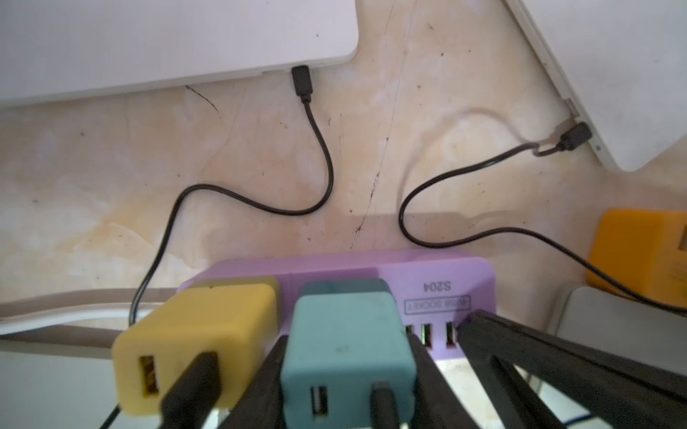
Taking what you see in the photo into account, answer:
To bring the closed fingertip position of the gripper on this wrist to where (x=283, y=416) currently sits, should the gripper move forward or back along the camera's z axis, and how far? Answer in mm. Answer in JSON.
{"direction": "back", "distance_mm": 24}

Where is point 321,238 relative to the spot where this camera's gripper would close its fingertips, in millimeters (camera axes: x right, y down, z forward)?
(-15, -36, 51)

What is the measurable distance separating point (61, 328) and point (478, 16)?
302 millimetres

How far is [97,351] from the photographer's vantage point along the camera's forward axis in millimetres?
135

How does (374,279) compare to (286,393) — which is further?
(374,279)

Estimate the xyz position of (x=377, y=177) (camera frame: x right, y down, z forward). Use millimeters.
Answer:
(19, -20, 146)

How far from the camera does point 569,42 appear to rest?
0.133 meters

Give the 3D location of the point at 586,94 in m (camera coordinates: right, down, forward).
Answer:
(0.136, -0.063, 0.136)

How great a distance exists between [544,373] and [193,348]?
0.129 m

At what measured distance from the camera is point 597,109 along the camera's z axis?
13.6 cm

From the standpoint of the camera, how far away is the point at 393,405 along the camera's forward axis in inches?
2.56

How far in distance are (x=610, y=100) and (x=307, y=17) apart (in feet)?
0.570

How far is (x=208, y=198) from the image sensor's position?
14.3 cm

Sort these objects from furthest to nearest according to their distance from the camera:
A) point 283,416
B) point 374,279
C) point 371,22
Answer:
1. point 371,22
2. point 374,279
3. point 283,416

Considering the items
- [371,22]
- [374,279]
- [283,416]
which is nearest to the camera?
[283,416]

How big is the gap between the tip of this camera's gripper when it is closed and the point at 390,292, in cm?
3.0

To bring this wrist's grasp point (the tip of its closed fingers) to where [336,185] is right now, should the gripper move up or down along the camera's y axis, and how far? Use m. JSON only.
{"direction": "up", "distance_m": 0.065}

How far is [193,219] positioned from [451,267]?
148 mm

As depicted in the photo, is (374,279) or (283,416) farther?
(374,279)

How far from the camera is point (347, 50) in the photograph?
128 millimetres

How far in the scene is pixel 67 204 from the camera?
0.140 metres

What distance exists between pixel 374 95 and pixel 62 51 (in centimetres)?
16.3

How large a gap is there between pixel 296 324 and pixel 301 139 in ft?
0.315

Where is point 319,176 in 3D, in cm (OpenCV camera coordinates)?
(-1.6, -2.0, 14.5)

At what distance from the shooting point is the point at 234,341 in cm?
7.8

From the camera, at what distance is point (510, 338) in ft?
0.347

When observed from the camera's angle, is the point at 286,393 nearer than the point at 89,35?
Yes
